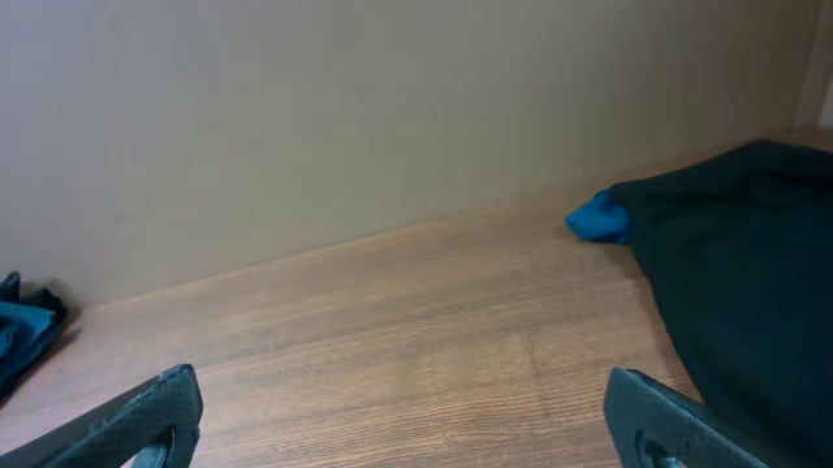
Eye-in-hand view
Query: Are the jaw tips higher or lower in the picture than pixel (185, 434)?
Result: higher
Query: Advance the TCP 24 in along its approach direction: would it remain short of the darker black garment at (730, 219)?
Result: nope
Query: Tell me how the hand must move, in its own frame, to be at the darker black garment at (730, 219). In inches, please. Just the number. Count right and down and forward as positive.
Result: (+11.4, +3.0, +11.2)
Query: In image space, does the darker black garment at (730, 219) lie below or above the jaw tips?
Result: above
